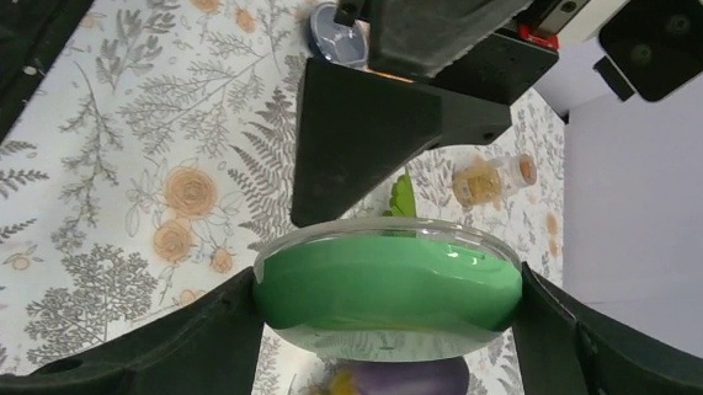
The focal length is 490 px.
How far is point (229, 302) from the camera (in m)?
0.112
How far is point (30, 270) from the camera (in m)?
0.285
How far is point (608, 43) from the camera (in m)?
0.212
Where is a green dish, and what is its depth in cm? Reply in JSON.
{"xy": [398, 289], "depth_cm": 10.4}
